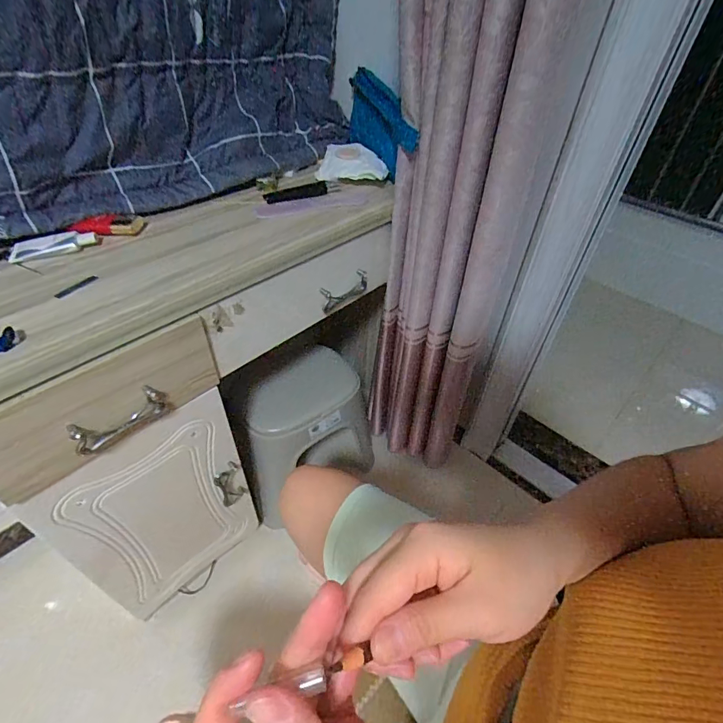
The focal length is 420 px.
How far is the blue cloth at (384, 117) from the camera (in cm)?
79.7
